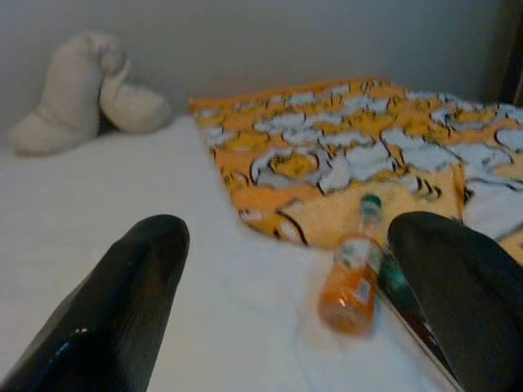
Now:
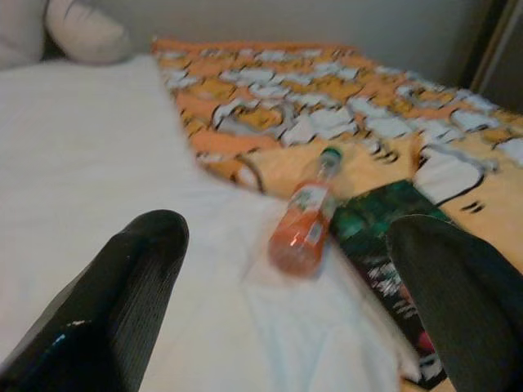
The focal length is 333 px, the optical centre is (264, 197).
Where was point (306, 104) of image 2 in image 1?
[339, 145]
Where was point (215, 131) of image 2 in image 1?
[254, 185]
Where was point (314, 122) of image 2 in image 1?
[349, 164]
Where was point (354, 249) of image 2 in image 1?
[405, 302]
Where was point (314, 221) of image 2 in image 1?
[361, 276]
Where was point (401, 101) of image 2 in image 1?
[438, 127]
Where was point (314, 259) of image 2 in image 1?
[366, 316]
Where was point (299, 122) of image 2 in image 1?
[335, 165]
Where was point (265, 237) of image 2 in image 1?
[313, 293]
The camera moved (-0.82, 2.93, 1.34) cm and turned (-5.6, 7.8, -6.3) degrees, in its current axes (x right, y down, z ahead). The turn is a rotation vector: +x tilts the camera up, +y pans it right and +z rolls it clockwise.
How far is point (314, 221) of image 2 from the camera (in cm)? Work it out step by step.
Same point in image 1: (361, 276)
Lens distortion: small
With the camera's turn undone = (361, 276) rotated by (5.6, -7.8, 6.3) degrees = (305, 248)
Disparity in y = 248 − 221 = 27 px
Pixels from centre = 248 − 197 = 51 px
Depth = (focal length × move down − pixels from centre × move ahead) ÷ disparity = (333 × 2.93 − 51 × 1.34) ÷ 27 = (975.69 − 68.34) ÷ 27 = 907.35 ÷ 27 = 33.6 cm
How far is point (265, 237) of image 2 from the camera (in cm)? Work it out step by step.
Same point in image 1: (313, 293)
Lens distortion: small
With the camera's turn undone = (313, 293) rotated by (5.6, -7.8, 6.3) degrees = (258, 260)
Disparity in y = 260 − 237 = 23 px
Pixels from centre = 260 − 197 = 63 px
Depth = (focal length × move down − pixels from centre × move ahead) ÷ disparity = (333 × 2.93 − 63 × 1.34) ÷ 23 = (975.69 − 84.42) ÷ 23 = 891.27 ÷ 23 = 38.8 cm
